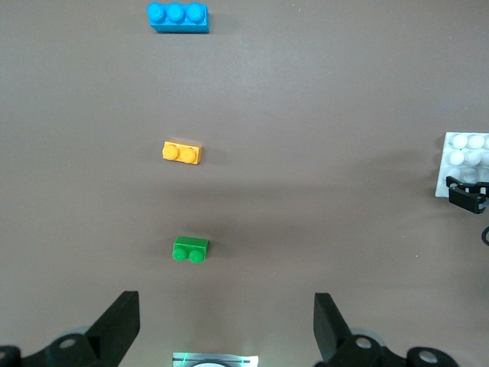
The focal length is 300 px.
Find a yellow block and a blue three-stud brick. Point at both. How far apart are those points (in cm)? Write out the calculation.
Yellow block: at (176, 151), depth: about 52.9 cm
Blue three-stud brick: at (176, 17), depth: about 47.1 cm
Difference across the image: about 20.8 cm
Depth difference = 52.9 - 47.1 = 5.8 cm
Straight-line distance = sqrt(difference across the image^2 + depth difference^2) = sqrt(20.8^2 + 5.8^2) = 21.6 cm
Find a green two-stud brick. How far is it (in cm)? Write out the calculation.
Location: (187, 248)
Edge pixels: (173, 247), (206, 252)
Size in the image = sqrt((206 - 173)^2 + (252 - 247)^2) = 33 px
Actual size: about 6.3 cm
Distance = focal length * actual size / size in the image = 300 * 6.3 / 33 = 57.3 cm
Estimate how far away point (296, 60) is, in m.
0.532
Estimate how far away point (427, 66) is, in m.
0.535
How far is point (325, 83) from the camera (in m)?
0.542
